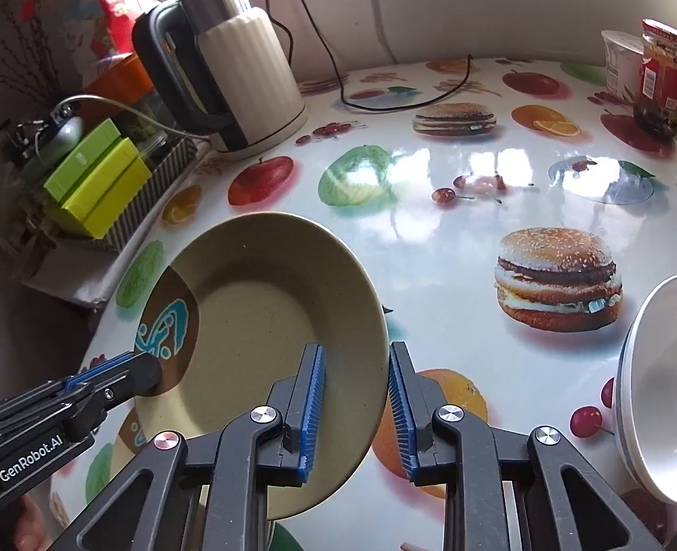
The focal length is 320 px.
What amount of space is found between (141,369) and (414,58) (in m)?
0.566

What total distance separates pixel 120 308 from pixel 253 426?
31.9 cm

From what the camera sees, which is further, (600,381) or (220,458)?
(600,381)

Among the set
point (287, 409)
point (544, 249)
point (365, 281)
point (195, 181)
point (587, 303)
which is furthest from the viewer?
point (195, 181)

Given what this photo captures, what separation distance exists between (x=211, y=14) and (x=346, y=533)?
0.468 metres

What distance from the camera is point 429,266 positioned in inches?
8.39

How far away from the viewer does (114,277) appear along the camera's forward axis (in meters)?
0.365

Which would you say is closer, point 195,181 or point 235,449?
point 235,449

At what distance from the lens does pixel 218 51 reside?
27.7 centimetres

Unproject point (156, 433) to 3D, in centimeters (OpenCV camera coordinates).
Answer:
(-9.5, 8.2, 13.3)

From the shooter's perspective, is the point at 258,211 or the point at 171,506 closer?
the point at 171,506

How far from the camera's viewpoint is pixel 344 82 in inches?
18.07

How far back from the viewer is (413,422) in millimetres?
77

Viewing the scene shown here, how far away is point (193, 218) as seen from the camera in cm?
34.7

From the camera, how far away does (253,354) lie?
145mm

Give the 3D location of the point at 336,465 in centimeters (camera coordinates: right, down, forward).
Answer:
(-0.1, 7.0, 10.4)

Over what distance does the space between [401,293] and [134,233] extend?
396 mm

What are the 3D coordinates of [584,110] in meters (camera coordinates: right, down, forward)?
(0.290, -0.194, 0.260)

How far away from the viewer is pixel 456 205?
0.773 ft

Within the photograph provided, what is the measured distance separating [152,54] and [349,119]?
249mm

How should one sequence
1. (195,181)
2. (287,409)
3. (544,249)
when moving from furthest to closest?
(195,181)
(544,249)
(287,409)

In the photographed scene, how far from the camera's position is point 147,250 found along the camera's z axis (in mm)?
343

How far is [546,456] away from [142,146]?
61.0 cm
